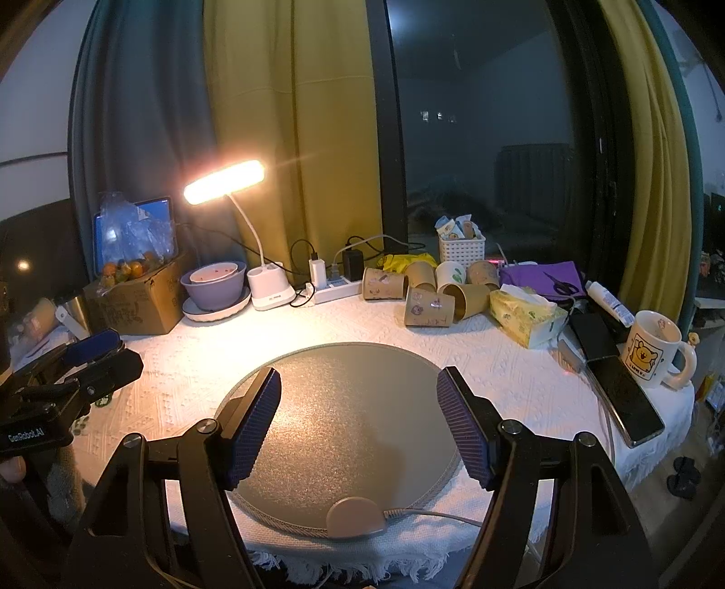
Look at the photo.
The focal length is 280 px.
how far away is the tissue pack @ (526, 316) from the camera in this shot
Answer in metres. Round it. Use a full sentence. From the lens, the tissue pack @ (526, 316) is about 0.37 metres away.
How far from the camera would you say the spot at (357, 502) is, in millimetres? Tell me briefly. The spot at (357, 502) is at a depth of 195 millimetres.
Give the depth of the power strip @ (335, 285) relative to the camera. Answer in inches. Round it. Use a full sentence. The range from the camera to the power strip @ (335, 285) is 25 inches.
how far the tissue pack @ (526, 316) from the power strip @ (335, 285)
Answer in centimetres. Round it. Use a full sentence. Measured point to point, the tissue pack @ (526, 316) and the power strip @ (335, 285) are 41 centimetres apart.
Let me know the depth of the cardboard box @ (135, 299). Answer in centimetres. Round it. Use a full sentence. The camera is separated from the cardboard box @ (135, 299) by 45 centimetres.
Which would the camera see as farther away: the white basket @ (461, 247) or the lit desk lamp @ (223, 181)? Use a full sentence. Depth comparison of the white basket @ (461, 247) and the lit desk lamp @ (223, 181): the farther is the white basket.
